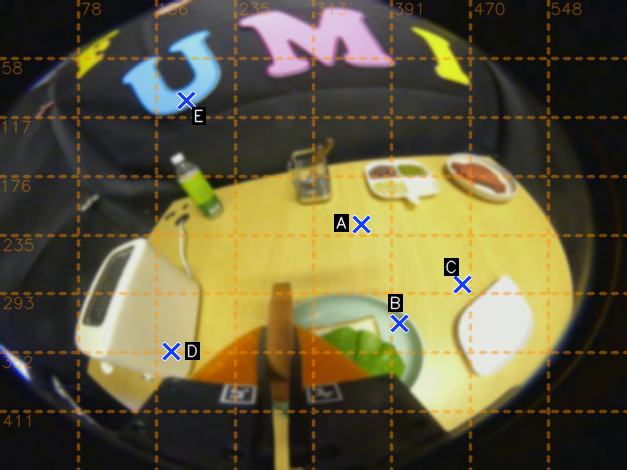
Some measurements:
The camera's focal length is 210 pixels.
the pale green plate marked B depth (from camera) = 24 cm
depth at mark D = 20 cm
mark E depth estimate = 42 cm
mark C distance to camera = 27 cm
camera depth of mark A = 41 cm
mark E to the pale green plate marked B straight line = 77 cm
